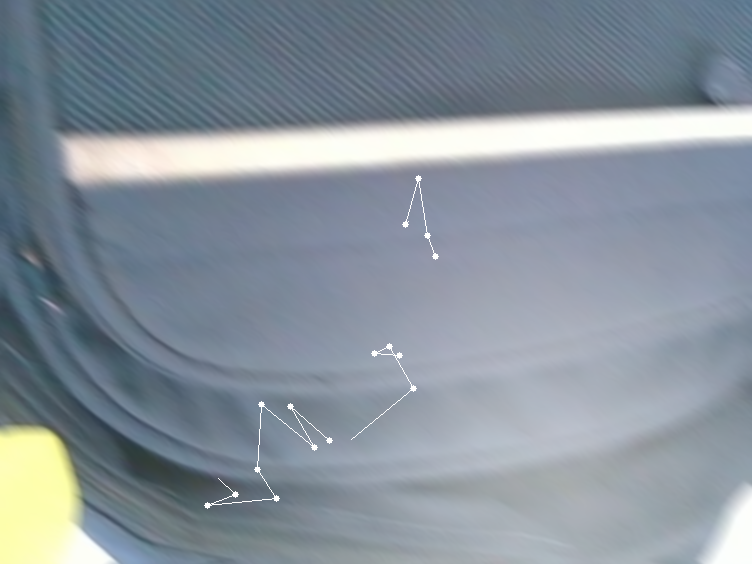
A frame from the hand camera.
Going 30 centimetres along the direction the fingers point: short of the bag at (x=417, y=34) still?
No.
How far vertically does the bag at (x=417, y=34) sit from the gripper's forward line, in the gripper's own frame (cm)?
2.5 centimetres up.
